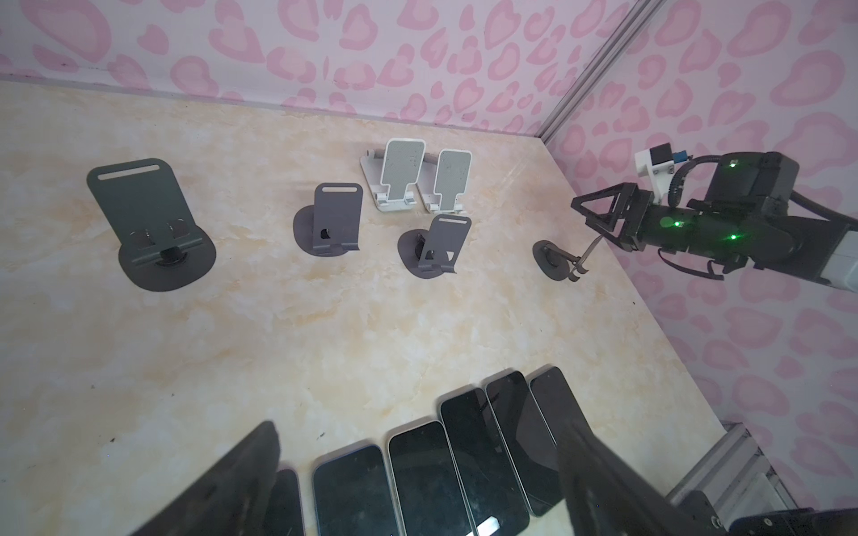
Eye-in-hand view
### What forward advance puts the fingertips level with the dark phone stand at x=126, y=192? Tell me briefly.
Around 7.9 inches forward.

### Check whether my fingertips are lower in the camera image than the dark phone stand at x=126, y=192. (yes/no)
Yes.

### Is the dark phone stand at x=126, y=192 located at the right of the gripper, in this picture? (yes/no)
no

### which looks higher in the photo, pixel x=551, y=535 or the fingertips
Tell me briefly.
The fingertips are higher in the photo.

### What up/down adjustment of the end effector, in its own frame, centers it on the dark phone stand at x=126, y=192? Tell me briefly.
1.0 inches up in the wrist view.

